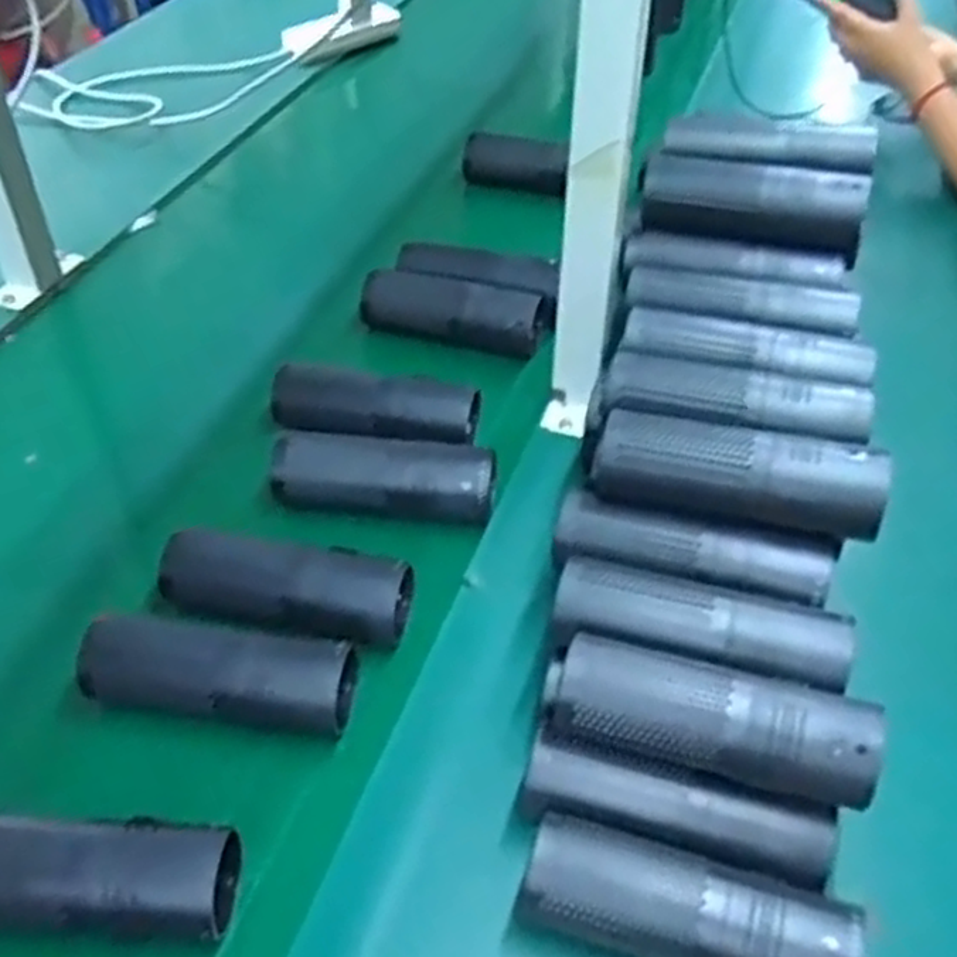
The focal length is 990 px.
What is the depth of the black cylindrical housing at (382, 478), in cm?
73.5
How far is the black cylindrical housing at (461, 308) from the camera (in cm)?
88.4
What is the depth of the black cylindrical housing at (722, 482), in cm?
57.4
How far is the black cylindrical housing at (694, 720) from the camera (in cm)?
51.2
